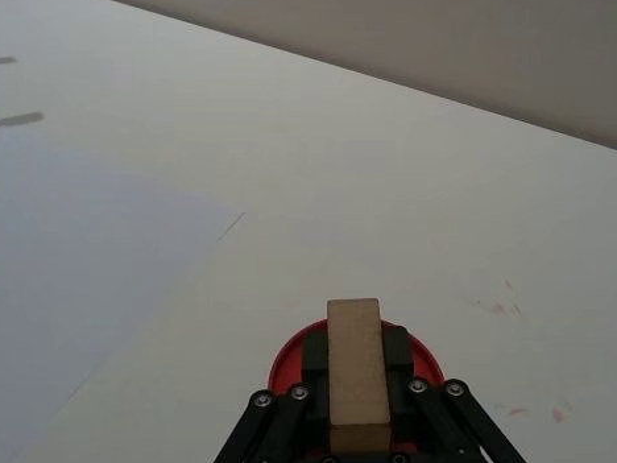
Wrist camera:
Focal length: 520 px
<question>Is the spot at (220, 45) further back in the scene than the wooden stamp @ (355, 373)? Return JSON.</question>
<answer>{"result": true}</answer>
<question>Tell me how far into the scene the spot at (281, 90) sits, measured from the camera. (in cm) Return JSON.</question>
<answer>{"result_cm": 35.9}</answer>
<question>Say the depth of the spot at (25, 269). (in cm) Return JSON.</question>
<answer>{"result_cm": 23.7}</answer>
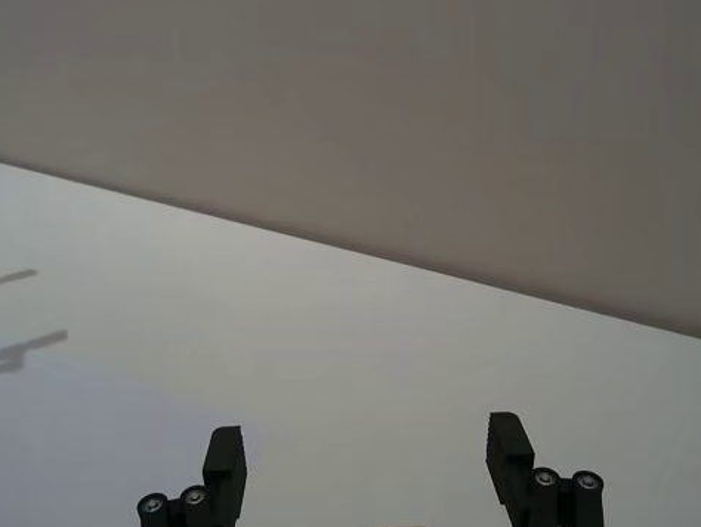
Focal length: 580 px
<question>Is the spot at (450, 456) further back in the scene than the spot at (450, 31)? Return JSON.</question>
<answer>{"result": false}</answer>
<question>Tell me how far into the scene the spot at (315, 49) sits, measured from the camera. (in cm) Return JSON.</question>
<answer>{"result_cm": 39.4}</answer>
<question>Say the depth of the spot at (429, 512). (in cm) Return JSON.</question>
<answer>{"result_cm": 25.8}</answer>
